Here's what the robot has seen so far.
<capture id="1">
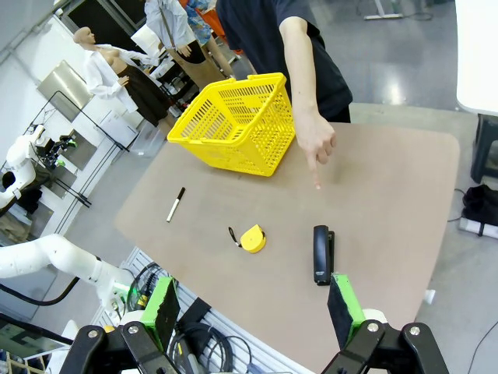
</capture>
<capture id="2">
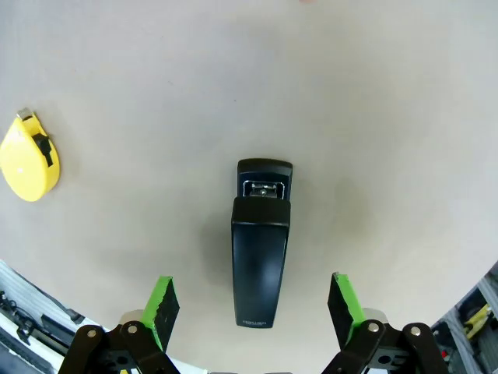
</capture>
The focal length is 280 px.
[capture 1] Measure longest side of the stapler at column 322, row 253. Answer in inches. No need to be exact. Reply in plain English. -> It comes to about 5 in.
